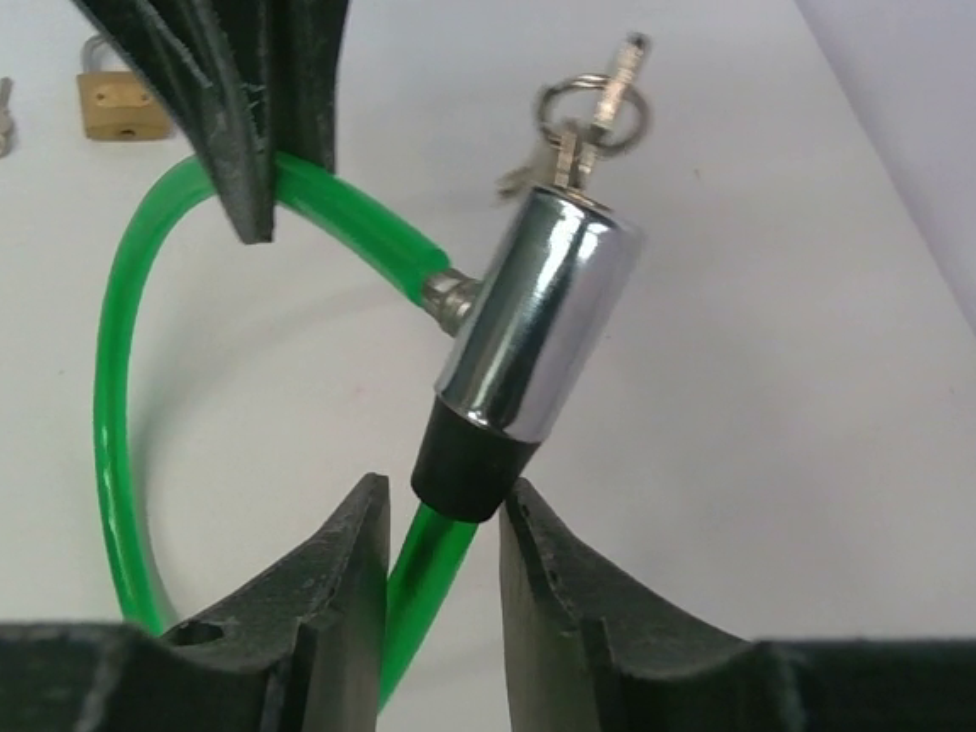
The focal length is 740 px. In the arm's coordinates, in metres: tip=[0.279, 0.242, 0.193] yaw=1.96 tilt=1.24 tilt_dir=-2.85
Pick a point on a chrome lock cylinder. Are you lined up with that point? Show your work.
Chrome lock cylinder: pixel (542, 313)
Going straight down, the gripper lands at: (446, 490)
Gap right in the picture: about 0.001 m
Gap up in the picture: about 0.019 m
Picture right, in the arm's axes = (cos(yaw), sin(yaw)) = (cos(1.96), sin(1.96)) = (-0.379, 0.925)
Picture up, in the arm's axes = (-sin(yaw), cos(yaw)) = (-0.925, -0.379)
Move = gap right * picture right + gap up * picture up = 0.001 * (-0.379, 0.925) + 0.019 * (-0.925, -0.379) = (-0.018, -0.006) m
New position = tip + move = (0.279, 0.242) + (-0.018, -0.006) = (0.261, 0.236) m
Length of the move = sqrt((-0.018)^2 + (-0.006)^2) = 0.019 m
Lined up (within 0.02 m)? 0.019 < 0.02, so yes
